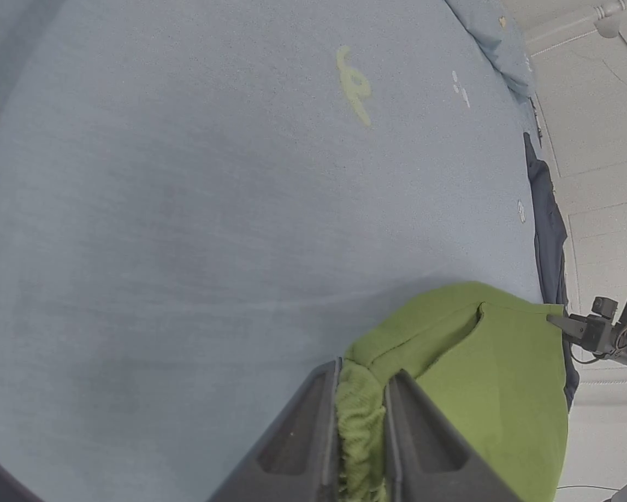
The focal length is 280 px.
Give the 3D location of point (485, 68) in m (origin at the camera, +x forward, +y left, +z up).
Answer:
(0.383, -0.299, 0.324)

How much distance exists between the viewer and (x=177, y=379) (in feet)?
0.25

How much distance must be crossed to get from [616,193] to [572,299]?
14.25 inches

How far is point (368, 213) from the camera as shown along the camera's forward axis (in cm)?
13.3

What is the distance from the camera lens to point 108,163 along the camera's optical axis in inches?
2.71

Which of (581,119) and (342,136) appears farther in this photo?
(581,119)

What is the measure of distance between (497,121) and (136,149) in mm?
463

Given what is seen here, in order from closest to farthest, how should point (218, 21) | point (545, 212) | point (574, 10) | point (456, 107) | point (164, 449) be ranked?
point (164, 449), point (218, 21), point (456, 107), point (545, 212), point (574, 10)

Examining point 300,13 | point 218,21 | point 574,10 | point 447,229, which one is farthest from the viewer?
point 574,10

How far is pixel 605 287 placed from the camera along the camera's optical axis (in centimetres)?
57.1

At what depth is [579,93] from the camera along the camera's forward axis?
0.62m

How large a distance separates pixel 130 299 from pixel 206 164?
1.82 inches

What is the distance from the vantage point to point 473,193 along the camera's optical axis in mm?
227

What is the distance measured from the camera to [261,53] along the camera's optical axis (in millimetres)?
103

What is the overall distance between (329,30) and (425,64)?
0.12 meters

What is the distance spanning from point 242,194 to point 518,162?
50.5 cm

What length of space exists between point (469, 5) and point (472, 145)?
13.12 inches

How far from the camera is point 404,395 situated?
0.07 m

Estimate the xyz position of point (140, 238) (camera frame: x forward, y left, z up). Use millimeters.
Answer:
(74, 48, 2)

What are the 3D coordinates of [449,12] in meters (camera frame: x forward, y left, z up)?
(0.312, -0.198, 0.367)

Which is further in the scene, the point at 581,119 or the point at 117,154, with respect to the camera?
the point at 581,119

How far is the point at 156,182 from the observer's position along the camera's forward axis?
0.08 metres

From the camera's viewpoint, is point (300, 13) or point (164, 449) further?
point (300, 13)
